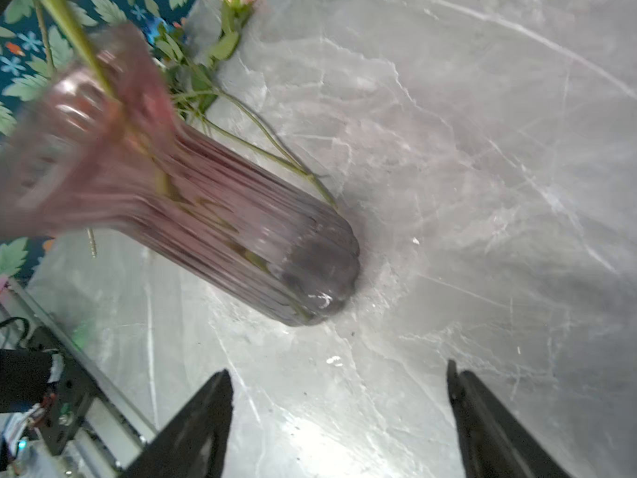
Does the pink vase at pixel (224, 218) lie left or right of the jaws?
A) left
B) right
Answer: A) left
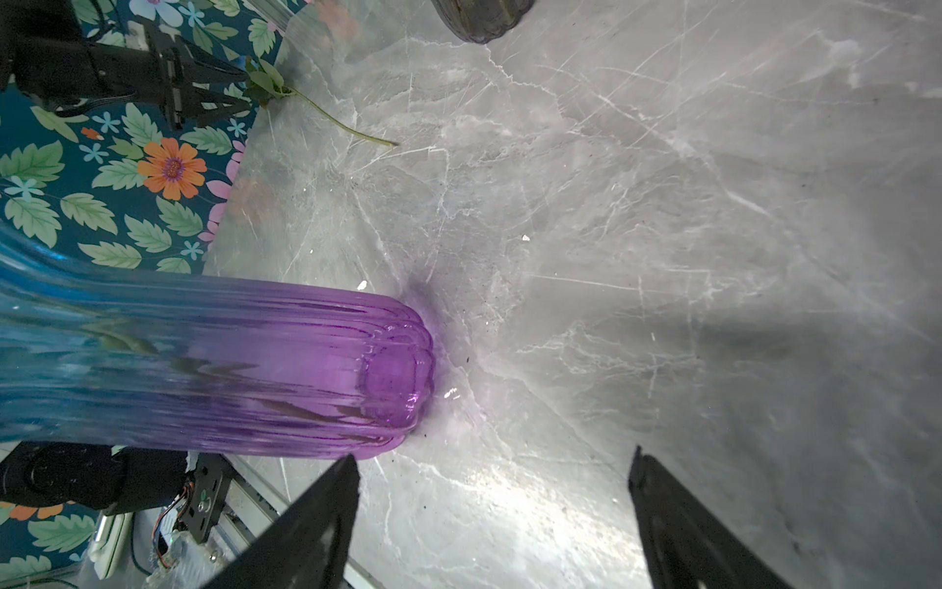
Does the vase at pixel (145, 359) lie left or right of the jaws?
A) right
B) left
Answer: B) left
